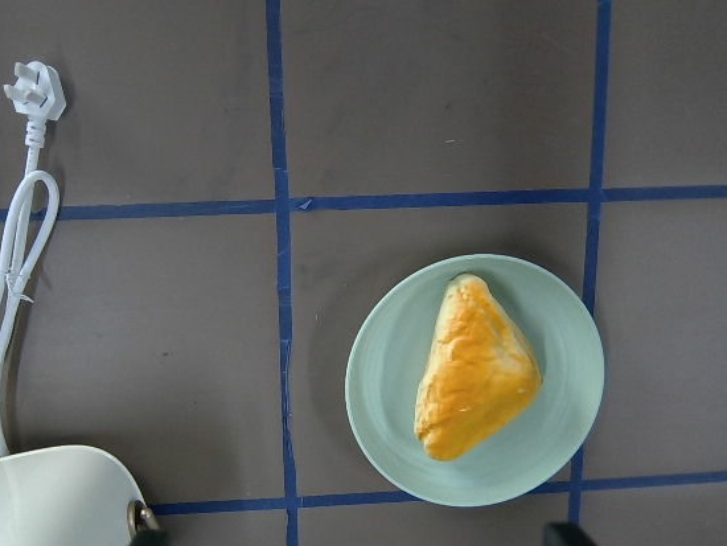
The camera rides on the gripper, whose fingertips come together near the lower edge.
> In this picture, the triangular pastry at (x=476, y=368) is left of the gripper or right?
Right
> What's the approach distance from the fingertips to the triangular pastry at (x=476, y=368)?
10.7 in
